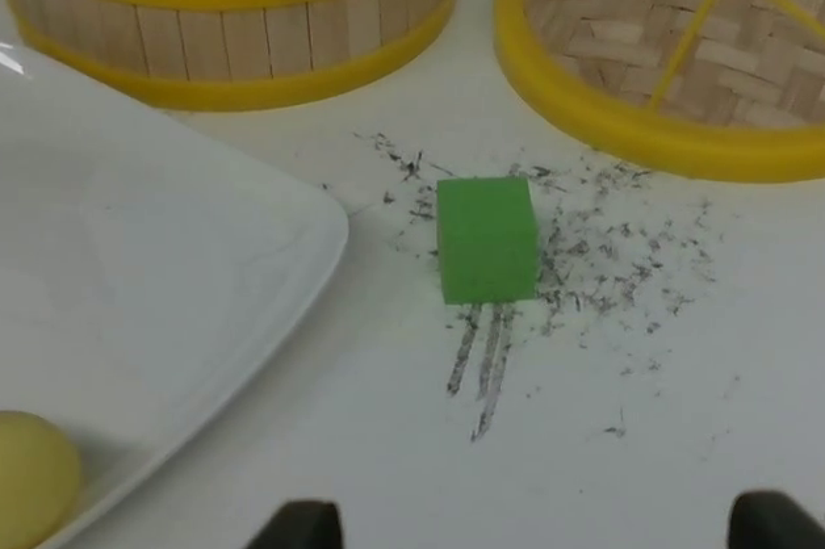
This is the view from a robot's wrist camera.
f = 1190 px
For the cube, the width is 1.4 in.
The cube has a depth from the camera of 17.2 in.
